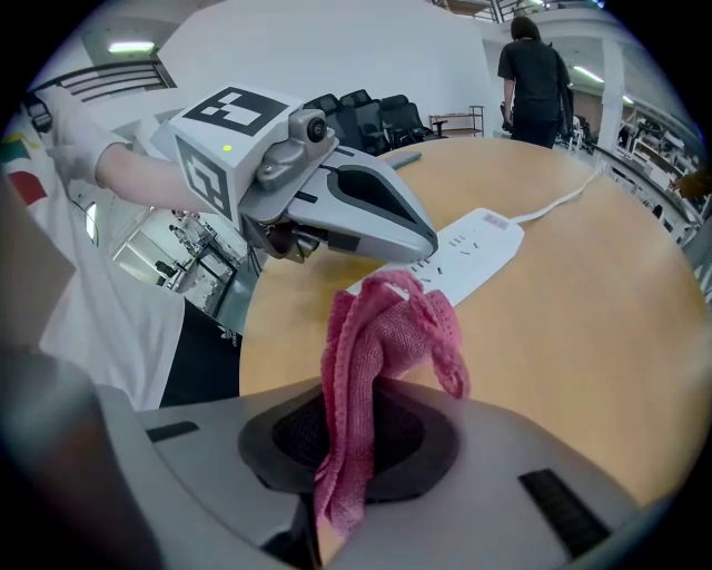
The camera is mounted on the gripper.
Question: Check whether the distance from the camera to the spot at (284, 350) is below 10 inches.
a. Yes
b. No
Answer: a

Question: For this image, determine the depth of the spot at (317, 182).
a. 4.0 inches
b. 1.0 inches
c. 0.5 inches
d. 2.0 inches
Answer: a

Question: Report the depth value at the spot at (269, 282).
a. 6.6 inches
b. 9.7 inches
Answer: b

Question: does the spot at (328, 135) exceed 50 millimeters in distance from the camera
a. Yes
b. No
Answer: a

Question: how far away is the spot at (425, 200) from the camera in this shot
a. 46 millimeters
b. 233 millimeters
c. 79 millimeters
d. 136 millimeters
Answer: b

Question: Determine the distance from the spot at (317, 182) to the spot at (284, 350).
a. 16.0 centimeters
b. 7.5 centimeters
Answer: a

